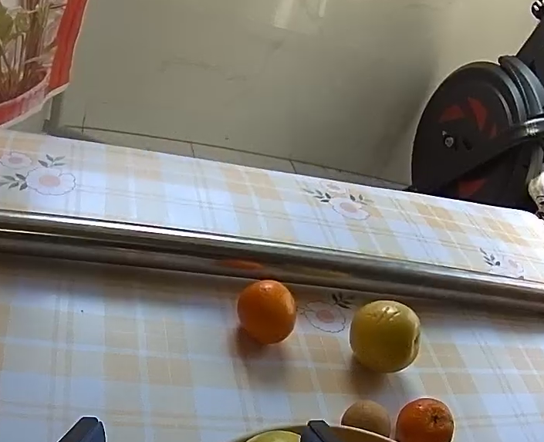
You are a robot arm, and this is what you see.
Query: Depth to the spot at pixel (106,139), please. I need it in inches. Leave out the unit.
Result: 56.5
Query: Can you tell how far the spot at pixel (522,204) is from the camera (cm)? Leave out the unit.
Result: 118.8
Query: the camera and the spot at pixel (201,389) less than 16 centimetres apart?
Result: no
